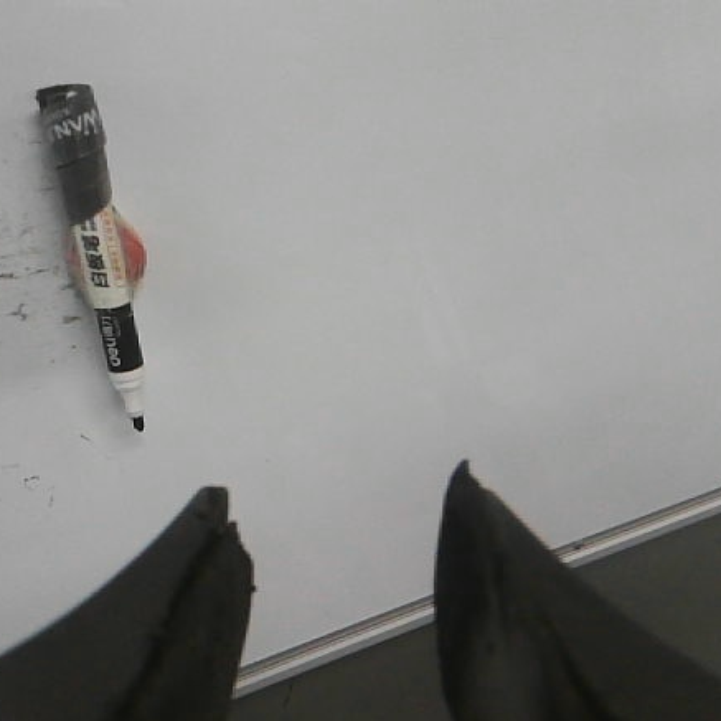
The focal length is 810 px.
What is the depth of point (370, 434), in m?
0.408
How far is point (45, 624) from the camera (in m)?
0.397
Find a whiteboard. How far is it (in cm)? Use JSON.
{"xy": [512, 238], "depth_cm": 38.7}
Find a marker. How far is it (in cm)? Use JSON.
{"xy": [71, 119], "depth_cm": 29.0}
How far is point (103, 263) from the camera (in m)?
0.314
